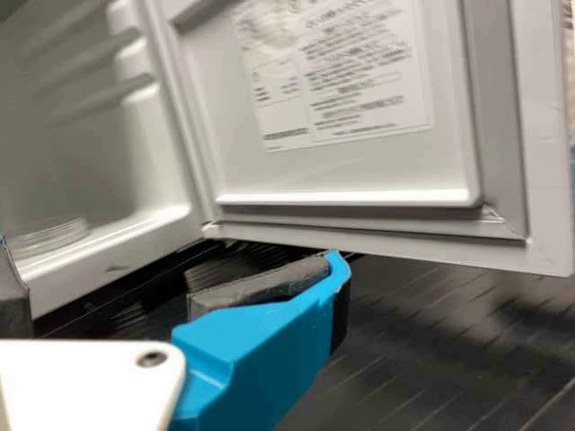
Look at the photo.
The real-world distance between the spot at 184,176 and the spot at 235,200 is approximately 9 centimeters.
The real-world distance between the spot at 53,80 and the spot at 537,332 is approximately 58 centimeters.
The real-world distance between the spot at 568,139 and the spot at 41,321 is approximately 37 centimeters.
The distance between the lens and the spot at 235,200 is 37 centimeters.
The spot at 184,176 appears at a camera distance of 43 centimeters.
